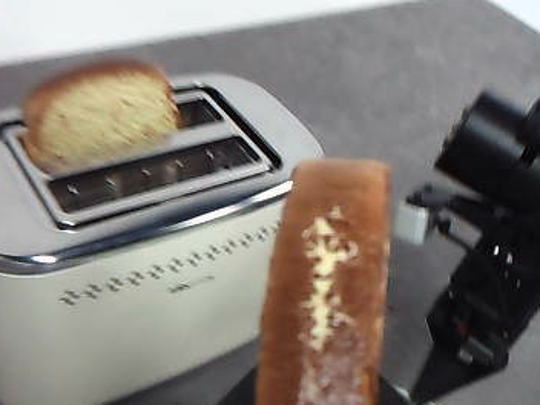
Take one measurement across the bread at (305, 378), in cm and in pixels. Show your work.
Physical size ≈ 1.6 cm
Endpoints: (256, 374), (378, 384)
Apparent size = √((378 − 256)² + (384 − 374)²) = 122 px
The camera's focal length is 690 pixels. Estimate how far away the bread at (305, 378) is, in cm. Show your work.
Distance = focal length × physical size / apparent size = 690 × 1.6 / 122 = 9.0 cm
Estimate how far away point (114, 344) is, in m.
0.466
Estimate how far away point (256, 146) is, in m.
0.494
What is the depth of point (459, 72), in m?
1.002
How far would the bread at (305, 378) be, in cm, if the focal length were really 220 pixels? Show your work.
Distance = focal length × physical size / apparent size = 220 × 1.6 / 122 = 2.9 cm
